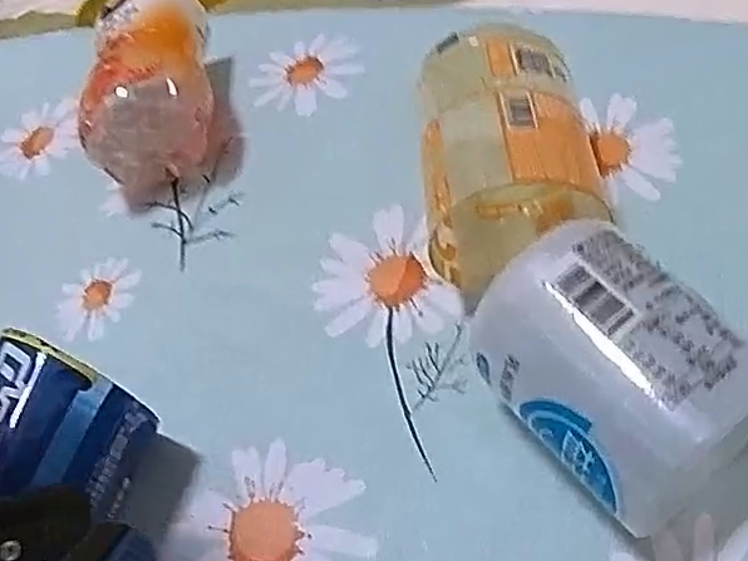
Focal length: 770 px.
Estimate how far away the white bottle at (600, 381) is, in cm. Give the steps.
Actual span ≈ 5.7 cm
Edges: (542, 441), (690, 289)
Apparent span = sqrt((690 - 542)^2 + (441 - 289)^2) = 212 px
Depth = focal length * actual span / apparent span = 770 * 5.7 / 212 = 20.7 cm
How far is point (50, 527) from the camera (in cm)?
16.3
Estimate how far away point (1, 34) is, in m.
0.754
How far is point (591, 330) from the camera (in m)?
0.195
